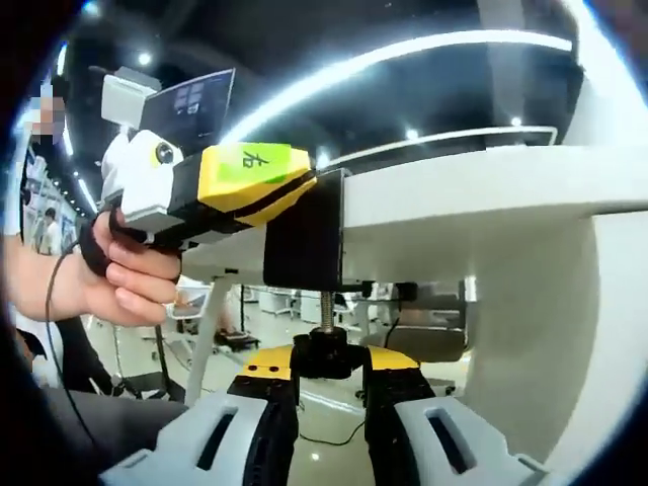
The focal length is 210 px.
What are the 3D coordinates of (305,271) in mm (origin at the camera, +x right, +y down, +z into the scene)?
(-13, 12, 92)

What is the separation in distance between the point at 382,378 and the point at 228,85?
42.54 inches

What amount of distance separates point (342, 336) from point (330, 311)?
0.015 m

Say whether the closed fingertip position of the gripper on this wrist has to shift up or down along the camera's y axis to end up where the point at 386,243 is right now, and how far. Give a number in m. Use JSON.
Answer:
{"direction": "up", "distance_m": 0.056}

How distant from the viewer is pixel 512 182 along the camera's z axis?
0.054m

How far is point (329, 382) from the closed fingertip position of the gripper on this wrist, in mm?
1377

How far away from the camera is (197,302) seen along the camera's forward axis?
1.303 meters

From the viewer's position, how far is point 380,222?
0.083 m

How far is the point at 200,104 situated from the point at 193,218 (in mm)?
1006

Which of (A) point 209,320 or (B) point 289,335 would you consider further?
(B) point 289,335

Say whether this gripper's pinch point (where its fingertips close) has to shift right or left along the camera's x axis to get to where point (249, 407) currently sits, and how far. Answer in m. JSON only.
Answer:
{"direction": "left", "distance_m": 0.040}

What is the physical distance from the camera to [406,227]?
0.083 metres

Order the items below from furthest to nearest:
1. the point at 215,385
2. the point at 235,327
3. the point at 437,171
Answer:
the point at 235,327, the point at 215,385, the point at 437,171

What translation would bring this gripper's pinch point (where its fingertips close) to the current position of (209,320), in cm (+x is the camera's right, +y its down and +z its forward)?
(-44.3, 20.8, 48.6)

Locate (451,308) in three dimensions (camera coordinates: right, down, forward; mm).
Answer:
(661, 364, 1047)

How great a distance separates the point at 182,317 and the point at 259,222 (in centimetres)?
153.8

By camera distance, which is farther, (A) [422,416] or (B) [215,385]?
(B) [215,385]

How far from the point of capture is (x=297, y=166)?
3.46 inches

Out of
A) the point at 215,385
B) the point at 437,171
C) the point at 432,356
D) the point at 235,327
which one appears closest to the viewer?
the point at 437,171

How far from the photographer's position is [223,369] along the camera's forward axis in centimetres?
119.2

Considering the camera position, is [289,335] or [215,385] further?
[289,335]

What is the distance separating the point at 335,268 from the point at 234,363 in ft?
5.552

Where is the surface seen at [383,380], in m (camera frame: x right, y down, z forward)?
(0.019, 0.054, 0.071)

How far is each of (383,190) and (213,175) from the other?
7.1cm

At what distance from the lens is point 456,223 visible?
0.243 ft

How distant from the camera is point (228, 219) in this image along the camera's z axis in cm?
10.0

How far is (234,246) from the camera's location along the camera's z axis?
0.167 metres
